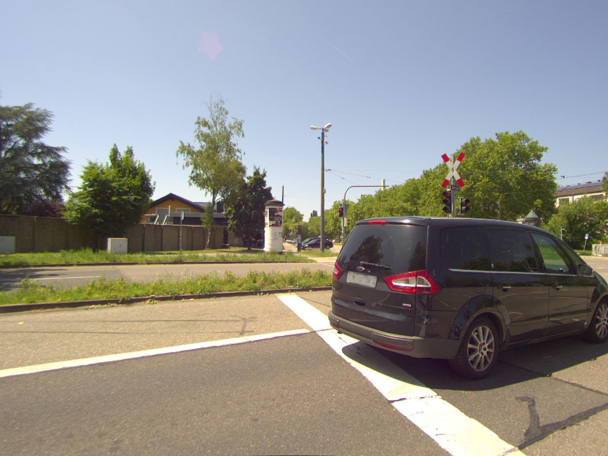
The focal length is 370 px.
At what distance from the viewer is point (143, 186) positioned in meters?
27.9

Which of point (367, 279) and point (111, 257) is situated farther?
point (111, 257)

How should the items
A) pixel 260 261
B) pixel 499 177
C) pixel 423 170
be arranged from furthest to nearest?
pixel 423 170, pixel 499 177, pixel 260 261

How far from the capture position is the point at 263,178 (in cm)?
3836

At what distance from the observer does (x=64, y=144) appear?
48.4 metres

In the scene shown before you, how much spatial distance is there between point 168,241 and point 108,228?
7.91 meters

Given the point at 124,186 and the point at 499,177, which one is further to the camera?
the point at 499,177

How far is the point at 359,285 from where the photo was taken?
3.67 meters

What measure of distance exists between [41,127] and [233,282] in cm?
5031

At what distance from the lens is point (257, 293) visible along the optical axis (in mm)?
8696

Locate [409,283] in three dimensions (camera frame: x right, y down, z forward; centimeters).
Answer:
(100, 51, 357)

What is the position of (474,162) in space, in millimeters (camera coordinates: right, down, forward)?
(23240, -8543, 51717)

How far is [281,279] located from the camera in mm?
9838

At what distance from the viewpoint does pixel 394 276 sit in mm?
3432

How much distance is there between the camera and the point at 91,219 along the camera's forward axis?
25.0 m

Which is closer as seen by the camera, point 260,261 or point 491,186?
point 260,261

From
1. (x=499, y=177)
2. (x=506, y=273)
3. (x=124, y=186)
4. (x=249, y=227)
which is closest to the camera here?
(x=506, y=273)

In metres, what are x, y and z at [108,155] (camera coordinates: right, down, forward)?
(-14.23, -5.07, 26.98)

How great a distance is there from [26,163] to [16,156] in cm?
361

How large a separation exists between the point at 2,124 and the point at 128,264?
47.0 meters

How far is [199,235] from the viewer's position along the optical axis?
3817cm

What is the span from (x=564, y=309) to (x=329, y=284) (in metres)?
3.49

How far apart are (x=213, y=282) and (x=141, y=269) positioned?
17.0 ft
